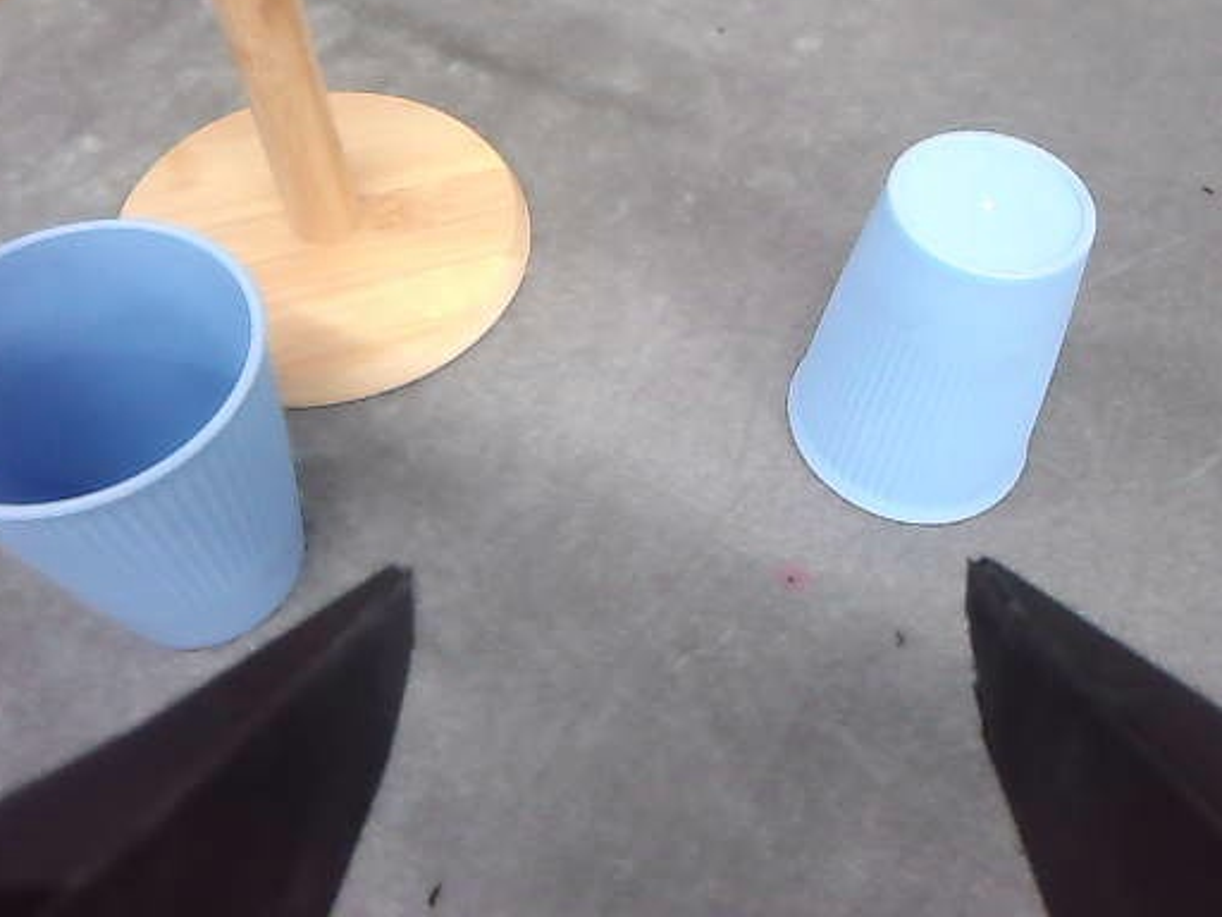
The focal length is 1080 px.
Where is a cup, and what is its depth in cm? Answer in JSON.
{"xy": [94, 414], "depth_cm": 30.3}
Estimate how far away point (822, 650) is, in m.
0.328
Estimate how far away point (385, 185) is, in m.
0.412
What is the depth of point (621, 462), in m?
0.362
